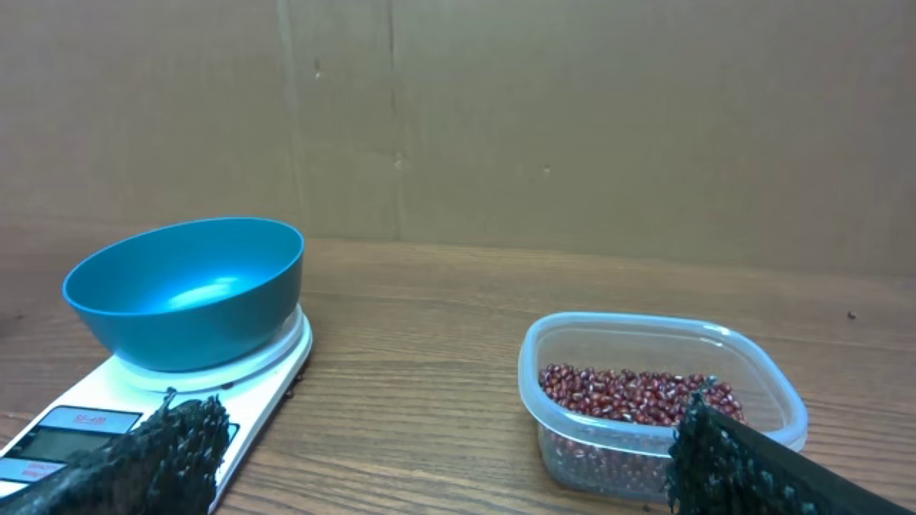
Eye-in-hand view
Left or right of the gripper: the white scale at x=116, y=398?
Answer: Left.
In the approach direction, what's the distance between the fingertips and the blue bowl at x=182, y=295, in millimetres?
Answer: About 292 mm.
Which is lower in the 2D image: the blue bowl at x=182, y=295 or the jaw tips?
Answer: The jaw tips.
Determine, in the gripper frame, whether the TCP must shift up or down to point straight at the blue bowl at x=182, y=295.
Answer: Down.
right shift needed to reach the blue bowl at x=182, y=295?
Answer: No.
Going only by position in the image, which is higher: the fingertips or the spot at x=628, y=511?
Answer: The fingertips.
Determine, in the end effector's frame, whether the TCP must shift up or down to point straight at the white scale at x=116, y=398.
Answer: Down.
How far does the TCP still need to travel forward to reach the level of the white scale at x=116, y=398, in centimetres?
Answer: About 18.7 cm.
